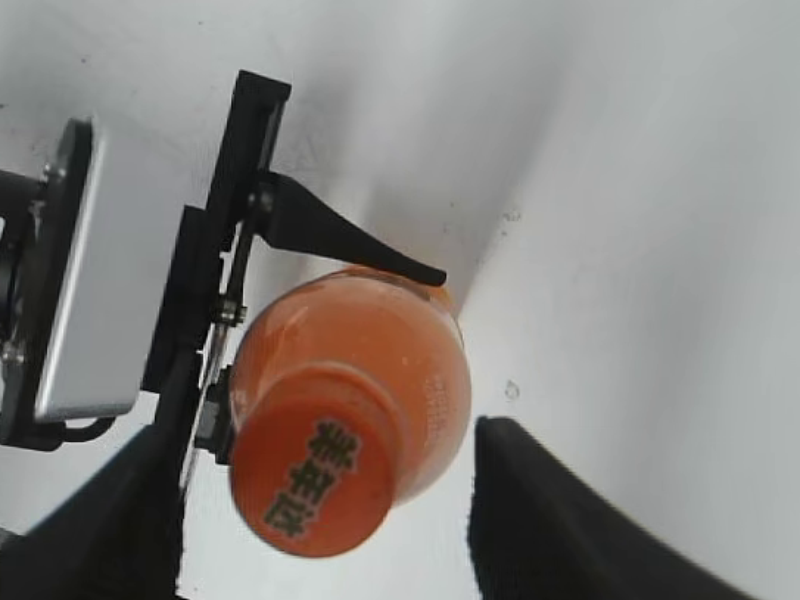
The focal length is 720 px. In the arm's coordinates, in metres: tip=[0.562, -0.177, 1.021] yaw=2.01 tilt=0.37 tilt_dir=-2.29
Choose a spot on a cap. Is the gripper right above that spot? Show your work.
Cap: at (311, 479)
Going straight down, the gripper lands at: (328, 475)
Error right in the image ≈ -0.004 m
Error up in the image ≈ -0.001 m
Image right, in the arm's axes = (cos(yaw), sin(yaw)) = (cos(2.01), sin(2.01)) = (-0.425, 0.905)
Image up, in the arm's axes = (-sin(yaw), cos(yaw)) = (-0.905, -0.425)
Move = error right * image right + error up * image up = -0.004 * (-0.425, 0.905) + (-0.001) * (-0.905, -0.425) = (0.003, -0.003) m
New position = tip + move = (0.562, -0.177) + (0.003, -0.003) = (0.565, -0.180) m
Distance to move = sqrt(0.003^2 + (-0.003)^2) = 0.004 m
Lined up (within 0.02 m)? 0.004 < 0.02, so yes
